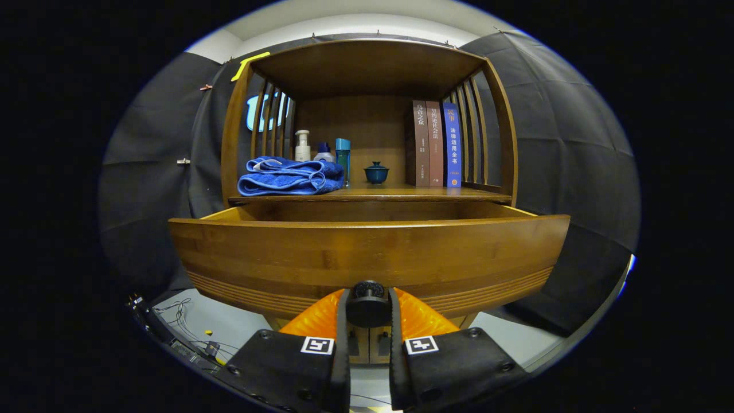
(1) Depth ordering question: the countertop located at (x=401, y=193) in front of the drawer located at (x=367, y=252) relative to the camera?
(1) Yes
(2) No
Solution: (2) No
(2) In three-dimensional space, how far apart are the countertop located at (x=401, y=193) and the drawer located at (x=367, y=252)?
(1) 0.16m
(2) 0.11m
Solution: (1) 0.16m
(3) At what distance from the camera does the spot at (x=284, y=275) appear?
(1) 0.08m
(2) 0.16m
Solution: (2) 0.16m
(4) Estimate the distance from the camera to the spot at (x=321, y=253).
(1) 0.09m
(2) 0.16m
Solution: (2) 0.16m
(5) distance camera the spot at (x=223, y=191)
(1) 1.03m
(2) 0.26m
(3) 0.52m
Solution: (2) 0.26m
